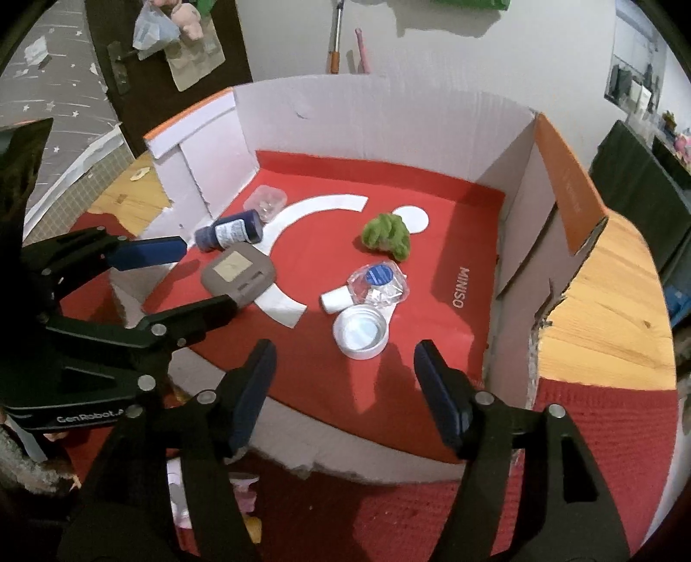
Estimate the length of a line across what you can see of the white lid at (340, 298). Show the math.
Real size: about 1.9 cm
Edge pixels: (322, 306), (350, 295)
Apparent size = sqrt((350 - 322)^2 + (306 - 295)^2) = 30 px
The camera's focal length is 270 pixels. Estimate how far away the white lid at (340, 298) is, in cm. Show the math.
Distance from the camera = focal length * real size / apparent size = 270 * 1.9 / 30 = 17.1 cm
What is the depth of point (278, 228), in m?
0.225
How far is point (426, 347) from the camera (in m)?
0.104
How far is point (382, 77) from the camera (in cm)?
16.3
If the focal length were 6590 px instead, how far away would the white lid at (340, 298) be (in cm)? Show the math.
Distance from the camera = focal length * real size / apparent size = 6590 * 1.9 / 30 = 417.4 cm
